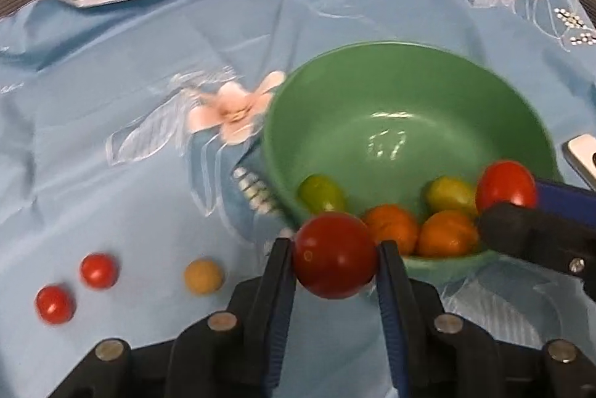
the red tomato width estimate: 26 millimetres
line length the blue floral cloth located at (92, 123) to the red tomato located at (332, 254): 348 millimetres
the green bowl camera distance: 324 millimetres
